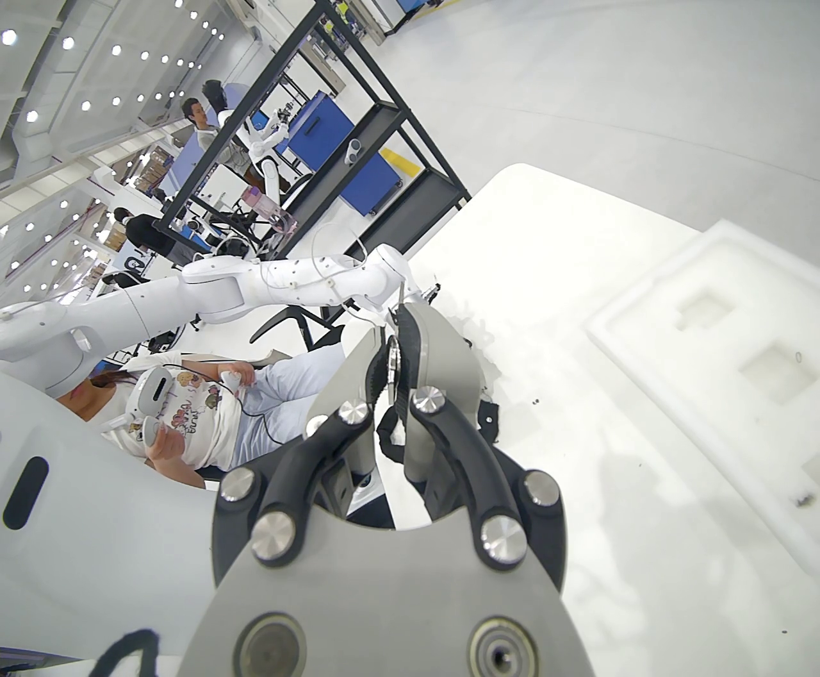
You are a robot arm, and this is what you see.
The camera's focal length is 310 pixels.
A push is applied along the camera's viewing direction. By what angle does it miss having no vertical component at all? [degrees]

43 degrees

